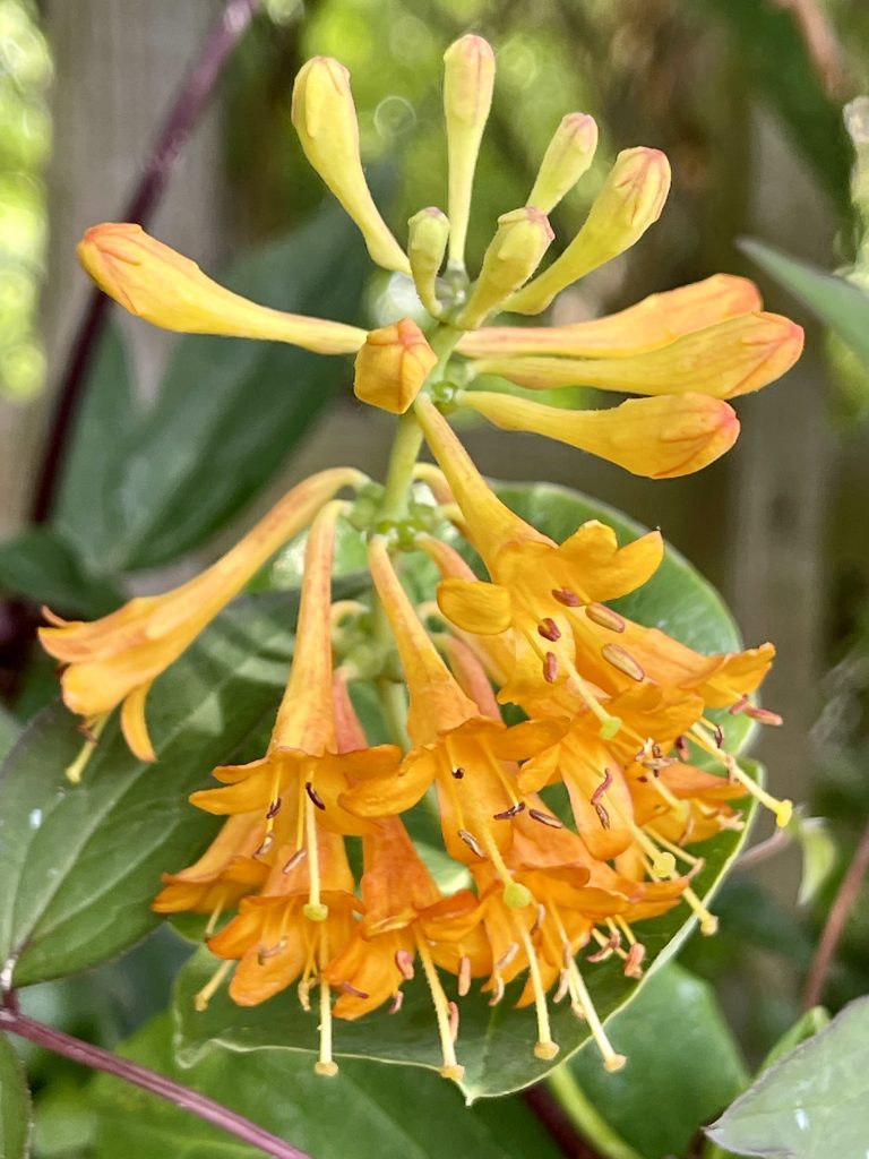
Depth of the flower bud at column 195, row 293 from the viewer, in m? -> 0.135 m
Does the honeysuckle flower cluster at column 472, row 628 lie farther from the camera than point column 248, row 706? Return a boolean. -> false
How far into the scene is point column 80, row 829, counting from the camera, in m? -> 0.140 m
